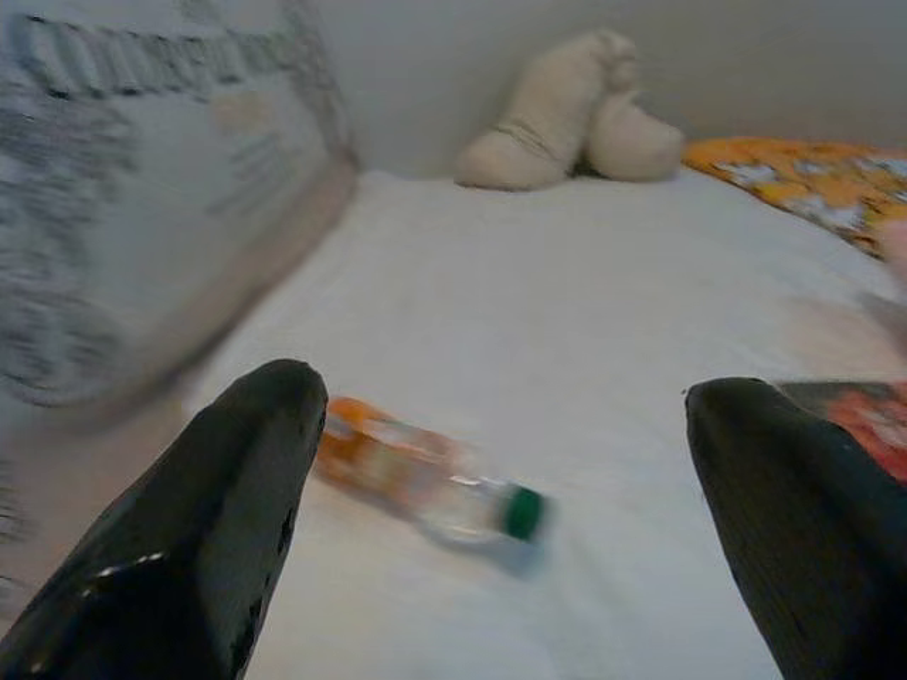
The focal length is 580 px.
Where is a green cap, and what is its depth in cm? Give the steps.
Pixel: (525, 509)
Endpoints: (513, 537), (532, 490)
Size in pixels = √((532 - 513)² + (537 - 490)²) = 51 px
True size ≈ 2.9 cm
Distance from the camera = focal length · true size / size in pixels = 580 · 2.9 / 51 = 33.0 cm
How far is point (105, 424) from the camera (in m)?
0.411
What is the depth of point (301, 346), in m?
0.575
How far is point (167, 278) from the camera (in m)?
0.510
